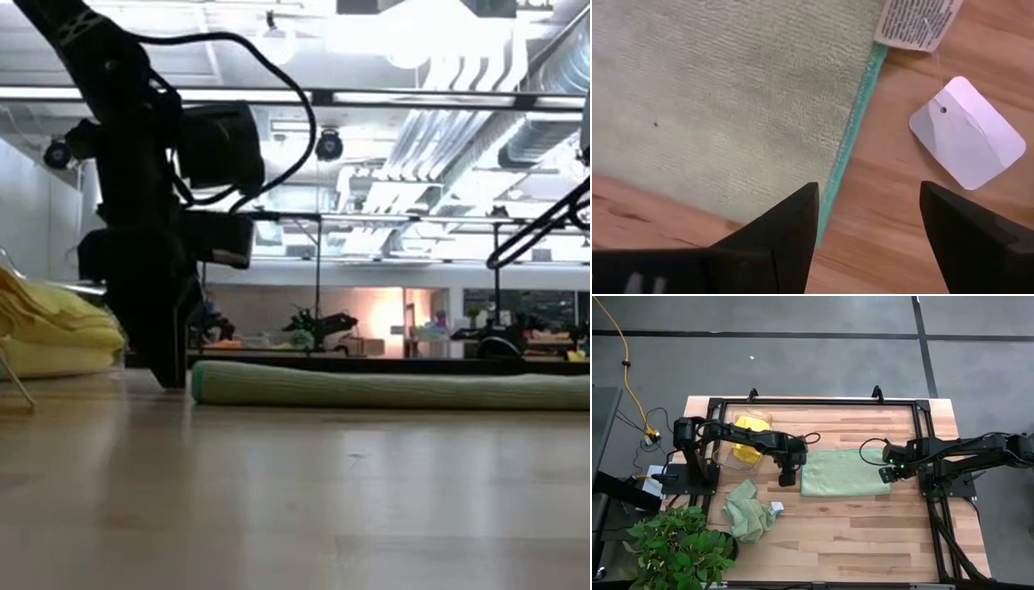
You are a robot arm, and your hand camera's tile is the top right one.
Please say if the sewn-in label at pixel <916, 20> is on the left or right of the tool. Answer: The sewn-in label at pixel <916, 20> lies to the gripper's right.
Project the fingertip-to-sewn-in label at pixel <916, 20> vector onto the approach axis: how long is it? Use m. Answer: The gripper's remaining advance to be level with the sewn-in label at pixel <916, 20> is 0.028m.
